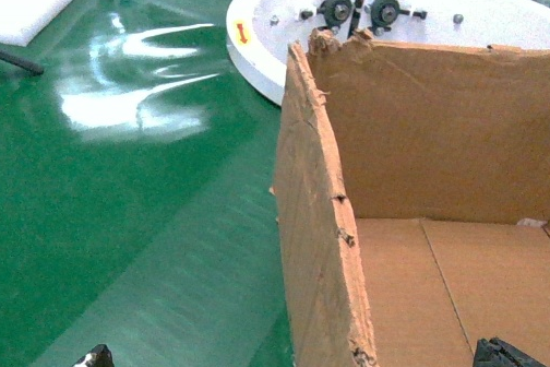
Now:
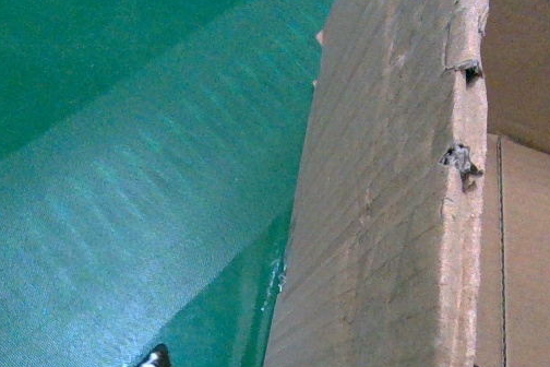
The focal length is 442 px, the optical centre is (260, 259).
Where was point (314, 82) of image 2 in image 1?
[276, 218]
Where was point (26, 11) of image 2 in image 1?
[65, 223]
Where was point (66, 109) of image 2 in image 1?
[106, 281]
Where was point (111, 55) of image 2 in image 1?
[130, 236]
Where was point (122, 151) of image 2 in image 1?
[154, 299]
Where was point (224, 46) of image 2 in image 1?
[207, 210]
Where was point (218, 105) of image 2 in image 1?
[214, 250]
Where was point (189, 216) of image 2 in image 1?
[213, 332]
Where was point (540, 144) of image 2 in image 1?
[452, 216]
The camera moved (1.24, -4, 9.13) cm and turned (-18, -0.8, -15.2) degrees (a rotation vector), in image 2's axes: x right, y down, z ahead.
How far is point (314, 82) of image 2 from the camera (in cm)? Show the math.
Match in image 1: (276, 218)
Lens distortion: small
Corrected for the turn = (276, 218) rotated by (18, 0.8, 15.2) degrees = (314, 78)
Disparity in y = 78 - 82 = -4 px, too small to triangulate
Depth ≈ 34.6 cm
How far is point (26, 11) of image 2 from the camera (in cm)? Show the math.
Match in image 1: (65, 223)
Lens distortion: small
Corrected for the turn = (65, 223) rotated by (18, 0.8, 15.2) degrees = (91, 21)
Disparity in x = 91 - 26 = 65 px
Pixels from centre = 91 - 260 = -169 px
Depth = (focal length · move right - pixels from centre · move ahead) / disparity = (442 · 1.24 - (-169) · 9.13) / 65 = (548.08 - (-1542.97)) / 65 = 2091.05 / 65 = 32.2 cm
